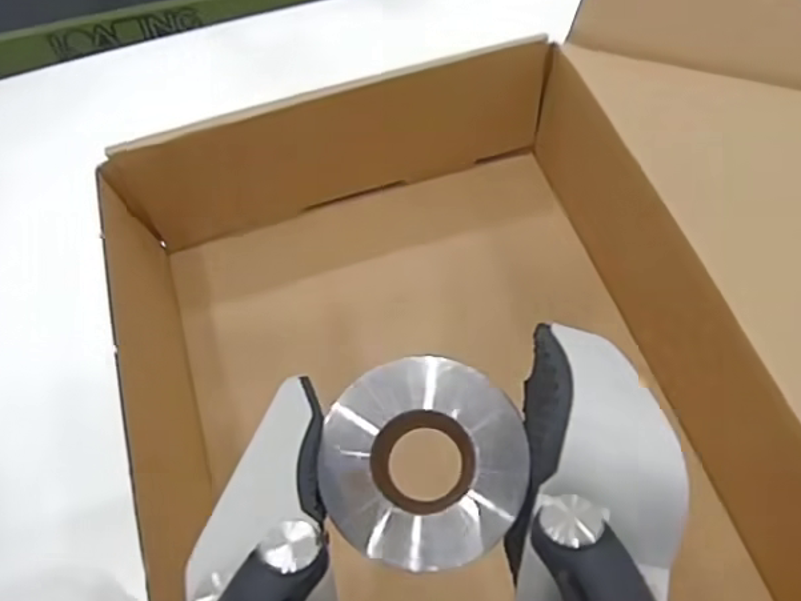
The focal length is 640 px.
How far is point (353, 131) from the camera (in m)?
0.30
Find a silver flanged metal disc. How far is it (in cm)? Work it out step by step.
Position in the image: (452, 528)
Endpoints: (423, 356), (423, 572)
Span in pixels = 572 − 356 = 216 px
Real span ≈ 3.8 cm
Depth = focal length × real span ÷ span in pixels = 640 × 3.8 ÷ 216 = 11.3 cm
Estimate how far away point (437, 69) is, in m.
0.29
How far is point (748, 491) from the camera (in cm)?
24.3
